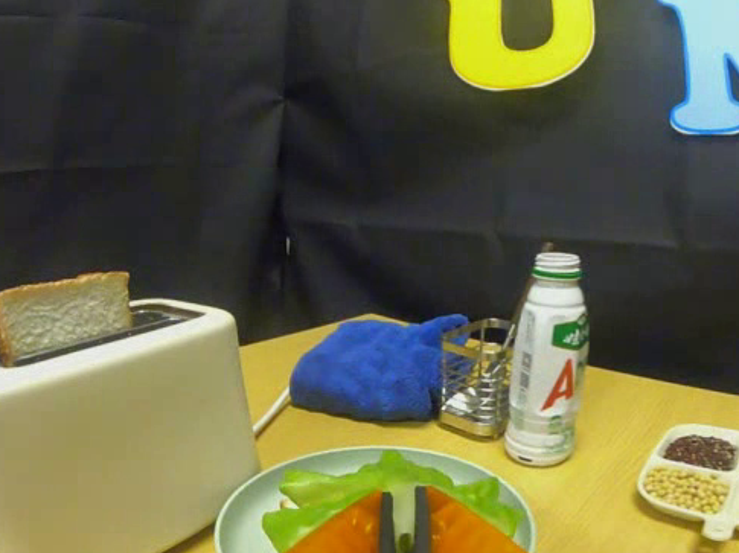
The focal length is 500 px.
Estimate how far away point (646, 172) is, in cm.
61.2
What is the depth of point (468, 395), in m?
0.483
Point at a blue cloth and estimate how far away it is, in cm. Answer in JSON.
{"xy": [371, 370], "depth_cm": 51.2}
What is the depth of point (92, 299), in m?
0.295
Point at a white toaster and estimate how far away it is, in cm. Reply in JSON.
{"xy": [93, 439], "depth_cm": 22.2}
